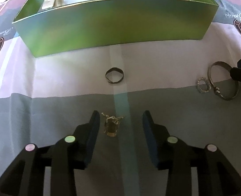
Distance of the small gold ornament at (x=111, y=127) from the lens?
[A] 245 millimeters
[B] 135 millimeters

[B]

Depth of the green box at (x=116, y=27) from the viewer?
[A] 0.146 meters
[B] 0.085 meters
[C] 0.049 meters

[A]

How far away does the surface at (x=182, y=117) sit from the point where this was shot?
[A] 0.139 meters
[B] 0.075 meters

[A]

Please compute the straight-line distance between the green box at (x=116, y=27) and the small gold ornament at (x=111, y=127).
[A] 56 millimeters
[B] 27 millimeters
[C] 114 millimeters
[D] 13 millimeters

[C]

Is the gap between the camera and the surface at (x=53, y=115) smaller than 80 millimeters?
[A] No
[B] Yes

[A]

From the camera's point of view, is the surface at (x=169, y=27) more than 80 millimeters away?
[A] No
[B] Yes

[B]

